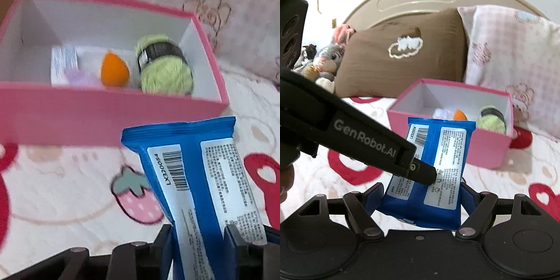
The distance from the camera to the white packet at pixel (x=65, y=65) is 41.1 cm.
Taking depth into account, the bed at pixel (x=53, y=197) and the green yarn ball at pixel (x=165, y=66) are 23.5 cm apart.
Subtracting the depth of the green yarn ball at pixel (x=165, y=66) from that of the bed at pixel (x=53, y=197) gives -7.5 cm.
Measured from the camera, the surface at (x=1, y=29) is 30.1 cm away.
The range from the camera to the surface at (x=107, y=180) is 35.2 cm.
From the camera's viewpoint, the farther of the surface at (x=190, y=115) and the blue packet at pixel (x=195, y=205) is the surface at (x=190, y=115).
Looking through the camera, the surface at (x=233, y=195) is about 15.9 cm away.
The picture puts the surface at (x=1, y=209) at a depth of 29.4 cm.
